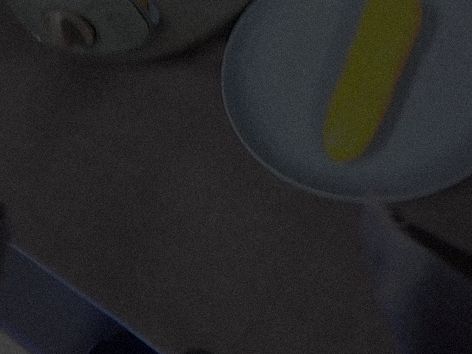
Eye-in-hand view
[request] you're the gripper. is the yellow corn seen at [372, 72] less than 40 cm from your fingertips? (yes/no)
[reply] Yes
